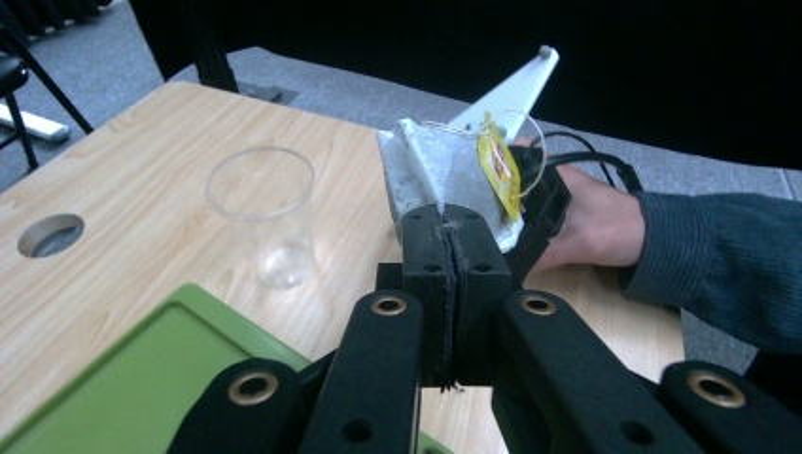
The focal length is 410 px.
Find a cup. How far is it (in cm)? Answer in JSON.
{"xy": [260, 184], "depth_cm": 30.8}
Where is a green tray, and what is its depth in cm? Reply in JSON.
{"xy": [116, 411], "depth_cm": 14.8}
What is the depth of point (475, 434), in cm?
26.3
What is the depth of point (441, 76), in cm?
121.1
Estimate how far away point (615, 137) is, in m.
1.092
